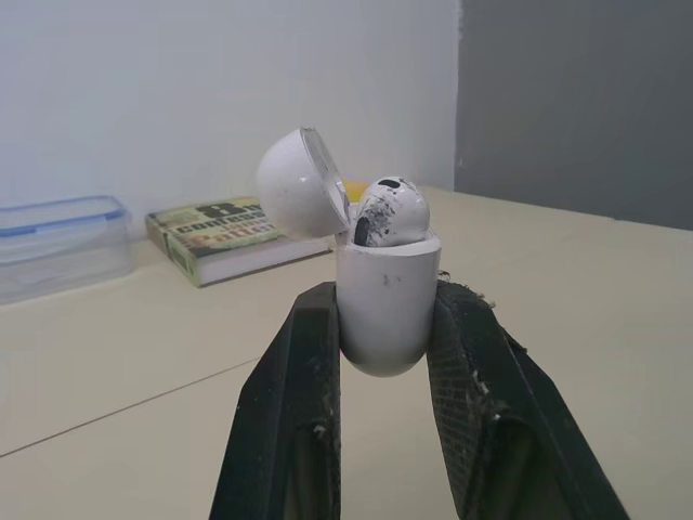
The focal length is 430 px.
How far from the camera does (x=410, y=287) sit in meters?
0.076

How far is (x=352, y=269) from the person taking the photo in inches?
3.06

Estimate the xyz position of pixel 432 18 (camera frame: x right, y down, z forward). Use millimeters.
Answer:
(159, -451, 792)

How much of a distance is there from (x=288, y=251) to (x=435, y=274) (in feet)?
1.326

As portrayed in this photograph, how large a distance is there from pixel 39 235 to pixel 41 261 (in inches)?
1.06

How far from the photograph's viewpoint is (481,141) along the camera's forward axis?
33.38 inches

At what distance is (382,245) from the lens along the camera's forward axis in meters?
0.077

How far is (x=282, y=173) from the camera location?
7.4cm

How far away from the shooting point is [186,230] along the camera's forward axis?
50.6 cm

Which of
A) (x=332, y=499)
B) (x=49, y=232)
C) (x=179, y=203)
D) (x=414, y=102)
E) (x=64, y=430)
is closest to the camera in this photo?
(x=332, y=499)

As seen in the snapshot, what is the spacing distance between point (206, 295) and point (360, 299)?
1.179 feet

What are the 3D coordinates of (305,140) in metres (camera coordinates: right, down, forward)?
(-0.007, -0.021, 0.076)

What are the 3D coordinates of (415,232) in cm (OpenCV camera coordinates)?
(1.2, -0.5, 7.8)

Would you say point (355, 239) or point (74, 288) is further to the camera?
point (74, 288)

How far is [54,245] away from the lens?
0.417 metres

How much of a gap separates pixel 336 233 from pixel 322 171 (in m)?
0.012

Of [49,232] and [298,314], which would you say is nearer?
[298,314]

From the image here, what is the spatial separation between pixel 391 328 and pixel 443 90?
0.864 metres

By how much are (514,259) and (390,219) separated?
1.375 feet

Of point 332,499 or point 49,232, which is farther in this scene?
point 49,232

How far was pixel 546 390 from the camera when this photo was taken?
0.063 m

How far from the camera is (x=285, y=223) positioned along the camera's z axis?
0.078 m

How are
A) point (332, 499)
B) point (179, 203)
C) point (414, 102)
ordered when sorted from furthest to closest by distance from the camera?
point (414, 102) → point (179, 203) → point (332, 499)
